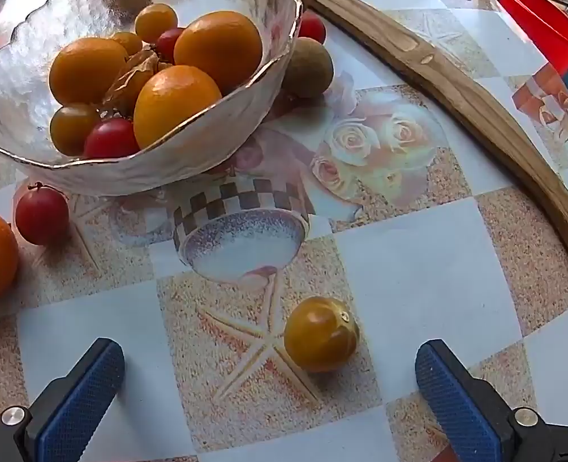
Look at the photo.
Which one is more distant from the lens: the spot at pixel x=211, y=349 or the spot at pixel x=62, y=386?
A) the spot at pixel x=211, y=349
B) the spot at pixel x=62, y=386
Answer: A) the spot at pixel x=211, y=349
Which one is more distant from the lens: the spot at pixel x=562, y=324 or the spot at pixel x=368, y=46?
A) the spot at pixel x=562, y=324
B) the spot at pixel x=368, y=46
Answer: B) the spot at pixel x=368, y=46
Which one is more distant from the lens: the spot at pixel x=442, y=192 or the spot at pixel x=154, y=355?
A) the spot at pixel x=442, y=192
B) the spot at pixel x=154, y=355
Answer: A) the spot at pixel x=442, y=192
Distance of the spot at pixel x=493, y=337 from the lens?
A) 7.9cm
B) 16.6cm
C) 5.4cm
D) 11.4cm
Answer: D) 11.4cm
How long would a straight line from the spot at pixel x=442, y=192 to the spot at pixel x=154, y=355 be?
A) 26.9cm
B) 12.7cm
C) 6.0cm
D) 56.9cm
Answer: B) 12.7cm
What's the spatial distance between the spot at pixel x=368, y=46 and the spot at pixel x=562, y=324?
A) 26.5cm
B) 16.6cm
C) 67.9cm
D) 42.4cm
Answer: B) 16.6cm
